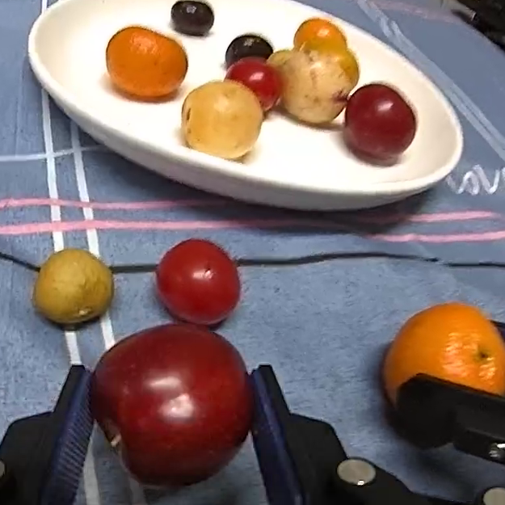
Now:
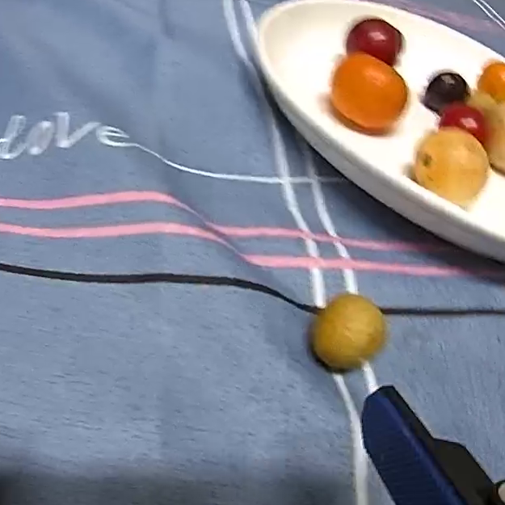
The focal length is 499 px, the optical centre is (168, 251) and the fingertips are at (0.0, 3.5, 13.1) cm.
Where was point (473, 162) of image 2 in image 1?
[232, 109]
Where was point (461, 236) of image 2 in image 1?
[232, 188]
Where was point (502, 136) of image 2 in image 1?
[296, 85]
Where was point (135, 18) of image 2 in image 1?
out of view
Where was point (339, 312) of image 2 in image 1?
[50, 267]
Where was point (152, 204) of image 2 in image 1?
out of view
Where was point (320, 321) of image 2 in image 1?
[39, 279]
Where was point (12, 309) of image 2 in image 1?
out of view
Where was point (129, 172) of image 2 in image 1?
out of view
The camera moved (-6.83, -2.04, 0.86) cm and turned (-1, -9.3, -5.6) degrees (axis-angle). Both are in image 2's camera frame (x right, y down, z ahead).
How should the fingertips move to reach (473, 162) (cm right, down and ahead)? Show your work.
Match in image 1: (232, 109)
Lens distortion: too large to triangulate
Depth ≈ 19.1 cm
Right of the camera ≈ 13.7 cm
Down from the camera ≈ -4.0 cm
From the fingertips = (right, down, depth) - fingertips = (13.7, -4.0, 19.1) - (0.0, 3.5, 13.1) = (13.7, -7.5, 6.0) cm
Between the fingers? no
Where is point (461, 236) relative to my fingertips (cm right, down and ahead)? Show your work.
Match in image 1: (232, 188)
Lens distortion: too large to triangulate
Depth ≈ 17.9 cm
Right of the camera ≈ 12.0 cm
Down from the camera ≈ -0.6 cm
From the fingertips = (right, down, depth) - fingertips = (12.0, -0.6, 17.9) - (0.0, 3.5, 13.1) = (12.0, -4.1, 4.8) cm
Between the fingers? no
